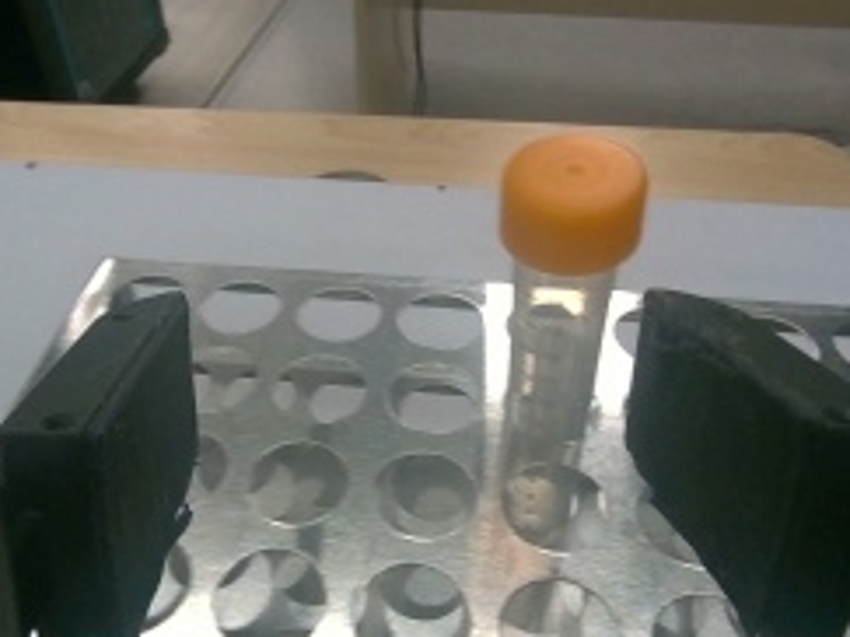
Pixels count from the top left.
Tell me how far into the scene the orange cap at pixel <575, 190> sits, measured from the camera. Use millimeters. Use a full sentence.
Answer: The orange cap at pixel <575, 190> is at a depth of 107 millimeters.
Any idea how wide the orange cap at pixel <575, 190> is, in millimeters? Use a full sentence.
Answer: The real width of the orange cap at pixel <575, 190> is roughly 19 millimeters.
